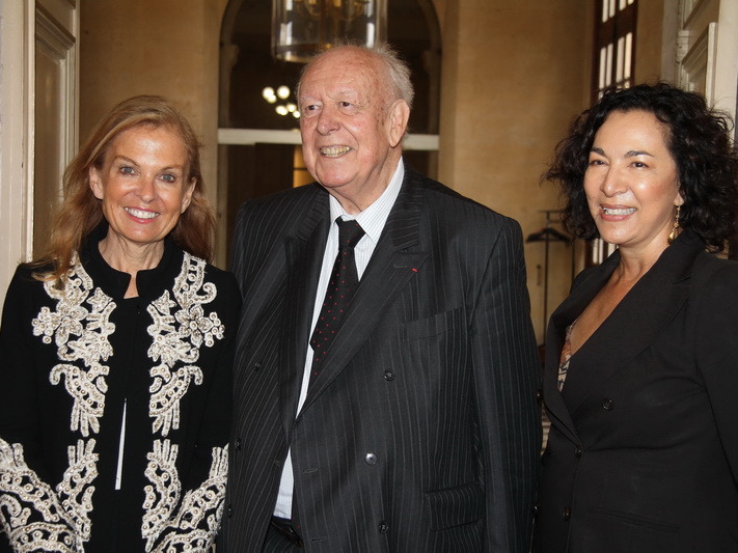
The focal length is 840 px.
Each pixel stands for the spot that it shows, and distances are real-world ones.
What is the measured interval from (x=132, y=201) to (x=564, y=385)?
1.33m

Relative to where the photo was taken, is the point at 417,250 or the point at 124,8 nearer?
the point at 417,250

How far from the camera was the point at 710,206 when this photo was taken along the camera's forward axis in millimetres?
2272

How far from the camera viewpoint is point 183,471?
2379mm

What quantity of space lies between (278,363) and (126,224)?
0.59 metres

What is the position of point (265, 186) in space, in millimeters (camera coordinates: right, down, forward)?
(-1470, -1279, 11933)

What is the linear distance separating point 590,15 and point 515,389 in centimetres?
966

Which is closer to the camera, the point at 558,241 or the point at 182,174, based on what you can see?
the point at 182,174

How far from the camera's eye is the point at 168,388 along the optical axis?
2.34 meters

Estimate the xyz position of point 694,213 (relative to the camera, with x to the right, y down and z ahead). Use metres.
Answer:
(0.88, -0.17, 2.29)

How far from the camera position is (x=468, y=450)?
7.87 ft

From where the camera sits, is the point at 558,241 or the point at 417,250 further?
the point at 558,241

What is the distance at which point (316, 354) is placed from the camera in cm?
235

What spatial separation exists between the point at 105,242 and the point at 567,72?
9653 mm

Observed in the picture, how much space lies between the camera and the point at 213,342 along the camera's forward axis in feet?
8.09

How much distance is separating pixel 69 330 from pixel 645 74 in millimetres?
6766

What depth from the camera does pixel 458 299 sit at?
2.36m

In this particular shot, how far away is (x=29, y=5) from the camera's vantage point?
3390 millimetres

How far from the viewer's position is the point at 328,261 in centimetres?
255

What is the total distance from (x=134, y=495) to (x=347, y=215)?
1.02 metres

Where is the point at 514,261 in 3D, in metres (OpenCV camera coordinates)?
(0.42, -0.04, 2.43)
